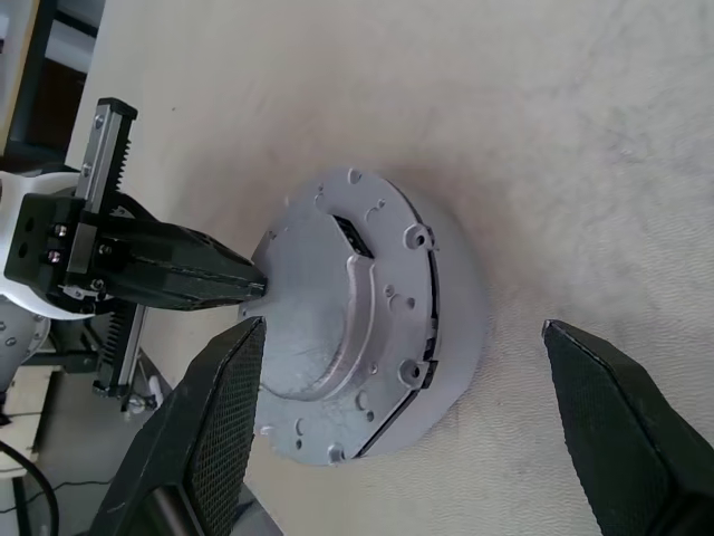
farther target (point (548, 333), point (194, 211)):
Point (194, 211).
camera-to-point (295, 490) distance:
18.4 cm.
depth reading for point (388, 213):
13.1 cm.
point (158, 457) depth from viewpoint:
6.2 cm.
